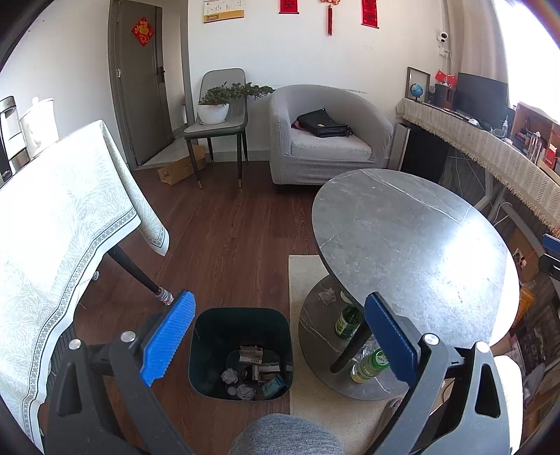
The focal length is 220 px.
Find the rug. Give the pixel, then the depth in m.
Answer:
[301,277], 0.885 m

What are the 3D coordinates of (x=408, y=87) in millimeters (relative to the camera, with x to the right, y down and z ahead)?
(1081, -1194, 1226)

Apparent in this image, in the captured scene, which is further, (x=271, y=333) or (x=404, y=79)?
(x=404, y=79)

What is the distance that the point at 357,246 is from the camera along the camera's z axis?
0.30 m

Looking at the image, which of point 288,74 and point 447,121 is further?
point 288,74

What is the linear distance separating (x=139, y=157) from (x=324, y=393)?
8.263ft

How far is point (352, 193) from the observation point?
40.9 centimetres

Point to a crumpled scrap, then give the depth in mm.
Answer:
[327, 296], 666 mm

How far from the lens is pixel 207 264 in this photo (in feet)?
3.09

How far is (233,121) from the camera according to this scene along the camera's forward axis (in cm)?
129.1

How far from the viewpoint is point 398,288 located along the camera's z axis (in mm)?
240

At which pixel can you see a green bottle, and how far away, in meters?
(347, 320), 0.490 meters

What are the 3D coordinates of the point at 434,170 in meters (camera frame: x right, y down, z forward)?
(1.342, -0.522, 1.433)

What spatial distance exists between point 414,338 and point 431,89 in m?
2.08

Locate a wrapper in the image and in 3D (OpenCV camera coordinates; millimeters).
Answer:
[255,372], at (-66, 410, 529)

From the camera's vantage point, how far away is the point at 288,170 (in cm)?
118.8

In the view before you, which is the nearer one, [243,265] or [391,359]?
[391,359]

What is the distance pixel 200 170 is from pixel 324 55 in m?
1.39

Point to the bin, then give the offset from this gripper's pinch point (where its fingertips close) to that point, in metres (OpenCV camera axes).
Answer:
(240, 327), offset (-0.102, 0.230, 0.417)

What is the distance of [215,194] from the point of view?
139.2cm

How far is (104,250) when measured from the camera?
15.15 inches

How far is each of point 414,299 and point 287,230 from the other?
35.45 inches
